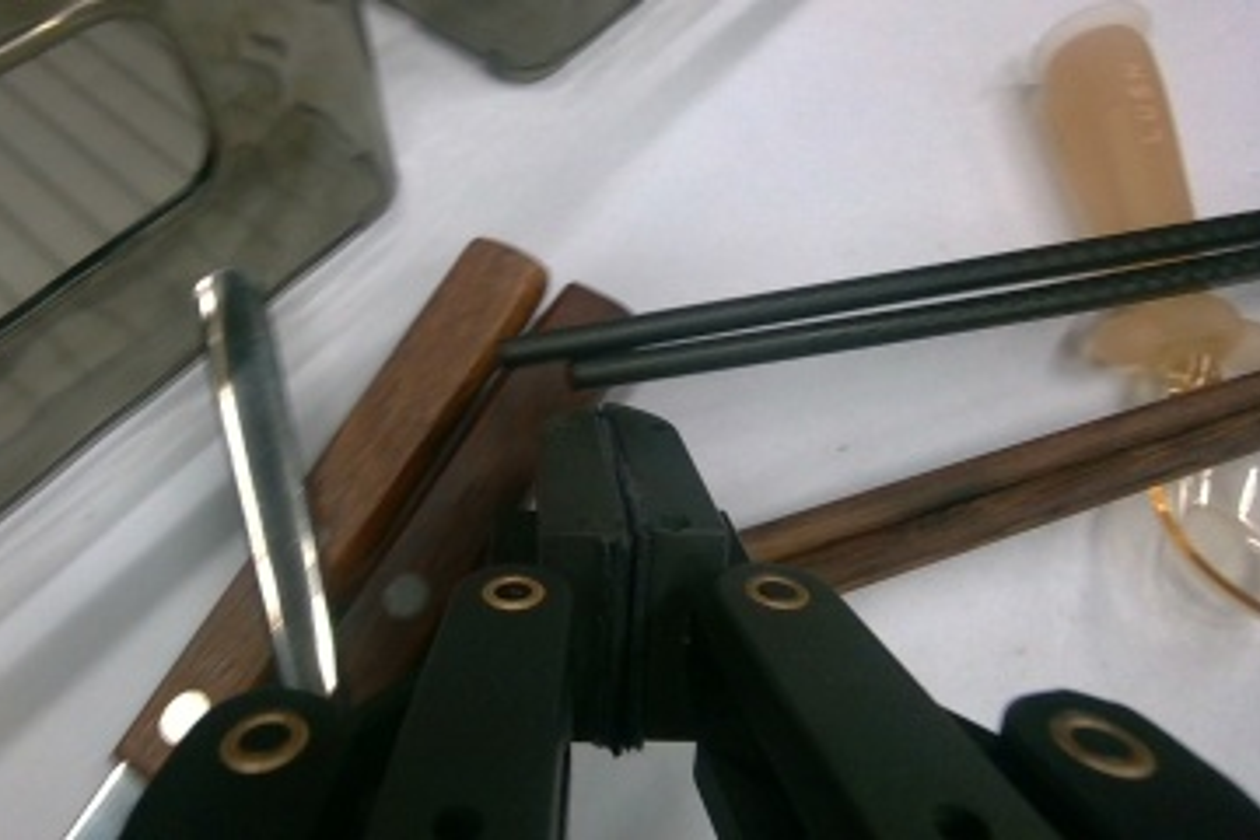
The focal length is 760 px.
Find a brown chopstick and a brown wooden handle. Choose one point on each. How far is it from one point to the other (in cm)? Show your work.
Brown chopstick: pixel (911, 523), depth ≈ 11.3 cm
Brown wooden handle: pixel (400, 425), depth ≈ 12.0 cm
Difference in the image plane ≈ 7.9 cm
Depth difference = 12.0 - 11.3 = 0.7 cm
Straight-line distance = √(difference in the image plane² + depth difference²) = √(7.9² + 0.7²) = 7.9 cm
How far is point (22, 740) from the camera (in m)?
0.111
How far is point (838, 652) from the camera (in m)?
0.061
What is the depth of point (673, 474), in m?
0.085
